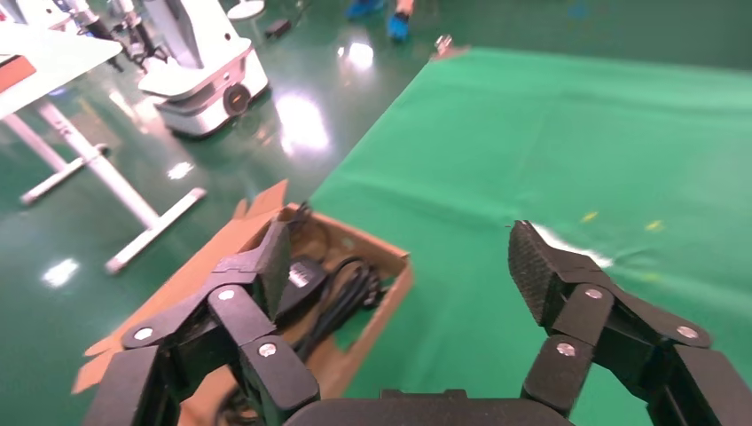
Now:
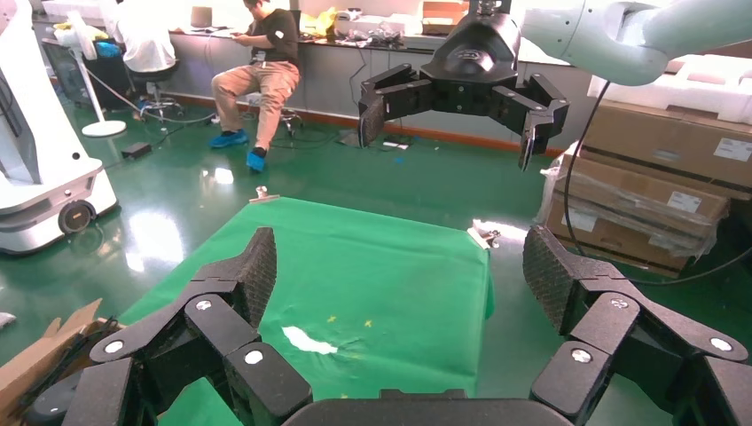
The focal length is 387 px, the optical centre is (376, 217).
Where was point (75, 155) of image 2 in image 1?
[227, 36]
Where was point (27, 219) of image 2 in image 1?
[200, 103]
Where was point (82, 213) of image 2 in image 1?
[240, 96]
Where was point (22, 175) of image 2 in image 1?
[188, 60]
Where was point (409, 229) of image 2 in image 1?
[685, 83]
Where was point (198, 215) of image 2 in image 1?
[345, 93]
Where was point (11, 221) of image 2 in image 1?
[188, 106]
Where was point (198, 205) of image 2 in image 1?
[344, 82]
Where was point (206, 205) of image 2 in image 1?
[352, 82]
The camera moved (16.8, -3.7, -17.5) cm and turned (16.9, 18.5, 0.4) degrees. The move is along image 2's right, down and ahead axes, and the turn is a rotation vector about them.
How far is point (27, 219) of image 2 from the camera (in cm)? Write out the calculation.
Match in image 1: (200, 103)
Lens distortion: small
With the camera's turn undone = (200, 103) rotated by (-16.9, -18.5, -0.4) degrees = (29, 211)
Disparity in y = 211 − 219 = -8 px, too small to triangulate
Estimated depth ≈ 183.8 cm
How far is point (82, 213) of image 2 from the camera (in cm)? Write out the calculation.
Match in image 1: (240, 96)
Lens distortion: small
With the camera's turn undone = (240, 96) rotated by (-16.9, -18.5, -0.4) degrees = (86, 205)
Disparity in y = 205 − 213 = -8 px, too small to triangulate
Estimated depth ≈ 205.2 cm
